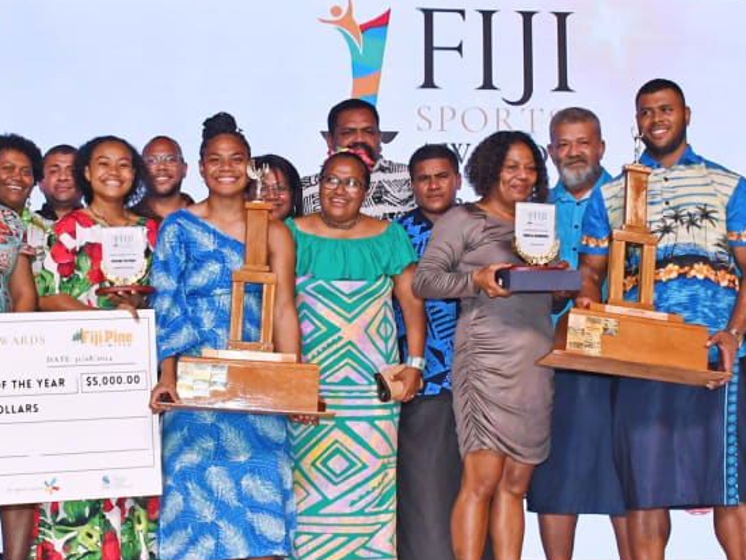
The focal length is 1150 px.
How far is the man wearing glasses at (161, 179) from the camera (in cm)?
477.3
